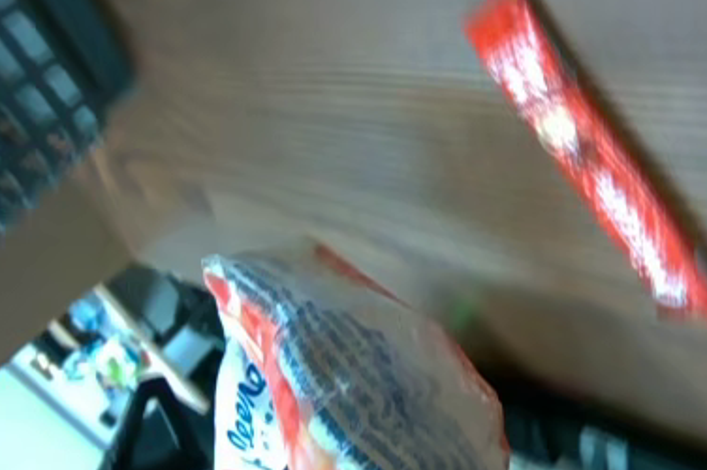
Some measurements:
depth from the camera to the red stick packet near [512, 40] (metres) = 0.223
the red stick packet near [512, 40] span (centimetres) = 15.3
